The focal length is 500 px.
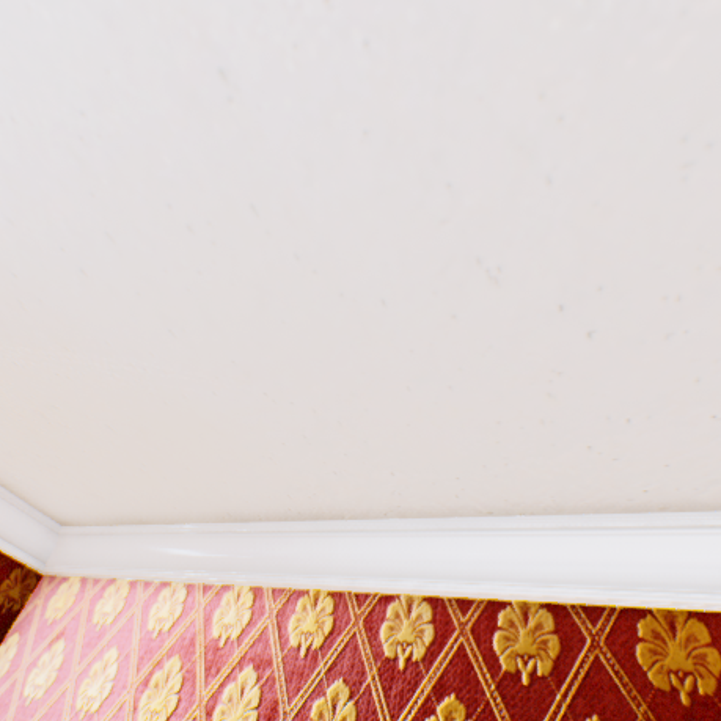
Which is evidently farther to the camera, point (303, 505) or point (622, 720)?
point (303, 505)

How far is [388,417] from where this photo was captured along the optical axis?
134cm

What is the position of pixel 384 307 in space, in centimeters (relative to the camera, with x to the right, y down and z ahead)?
(5, -11, 109)

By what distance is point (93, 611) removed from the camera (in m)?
2.13

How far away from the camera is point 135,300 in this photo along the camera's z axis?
1.22 metres

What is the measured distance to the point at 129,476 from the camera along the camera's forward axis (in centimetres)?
191

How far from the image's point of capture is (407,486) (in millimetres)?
1554

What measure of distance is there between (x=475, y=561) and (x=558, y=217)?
1.10 m

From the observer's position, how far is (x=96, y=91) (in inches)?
35.1

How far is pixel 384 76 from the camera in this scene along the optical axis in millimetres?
797

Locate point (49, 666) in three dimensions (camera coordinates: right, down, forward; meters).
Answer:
(-1.36, 1.34, 2.00)

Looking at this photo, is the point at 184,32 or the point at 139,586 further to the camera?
the point at 139,586

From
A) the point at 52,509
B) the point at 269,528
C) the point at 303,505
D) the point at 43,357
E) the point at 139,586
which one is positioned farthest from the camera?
the point at 52,509

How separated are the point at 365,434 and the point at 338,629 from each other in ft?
2.42

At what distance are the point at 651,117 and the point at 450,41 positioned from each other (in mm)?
303

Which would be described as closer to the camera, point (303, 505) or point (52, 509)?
point (303, 505)

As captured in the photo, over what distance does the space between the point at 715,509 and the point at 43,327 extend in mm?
1875

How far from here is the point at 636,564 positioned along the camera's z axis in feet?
4.52

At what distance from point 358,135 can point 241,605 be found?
5.60 feet

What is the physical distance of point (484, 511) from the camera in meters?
1.56

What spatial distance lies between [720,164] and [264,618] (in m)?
1.80

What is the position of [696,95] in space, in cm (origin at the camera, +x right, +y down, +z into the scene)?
(45, -35, 75)

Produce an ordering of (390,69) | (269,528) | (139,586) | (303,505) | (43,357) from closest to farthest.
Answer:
(390,69) < (43,357) < (303,505) < (269,528) < (139,586)
